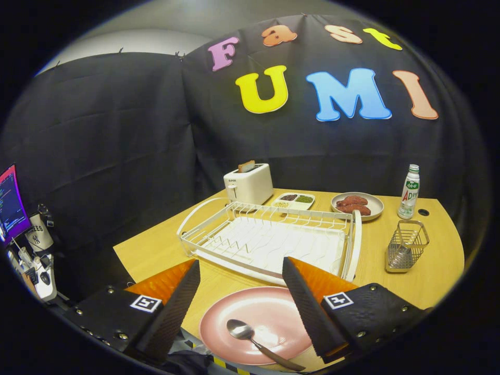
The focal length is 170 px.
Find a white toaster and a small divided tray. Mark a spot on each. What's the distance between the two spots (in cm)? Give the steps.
White toaster: pixel (249, 183), depth ≈ 62.9 cm
Small divided tray: pixel (294, 201), depth ≈ 67.3 cm
Gap in the image plane ≈ 20.2 cm
Depth gap = 67.3 − 62.9 = 4.4 cm
Distance = √(gap in the image plane² + depth gap²) = √(20.2² + 4.4²) = 20.7 cm
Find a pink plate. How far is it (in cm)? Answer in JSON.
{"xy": [263, 320], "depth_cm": 21.8}
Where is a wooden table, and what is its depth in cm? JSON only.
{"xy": [153, 250], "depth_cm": 47.6}
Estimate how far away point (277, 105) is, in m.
0.729
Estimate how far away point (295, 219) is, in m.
0.534
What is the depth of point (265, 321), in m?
0.215
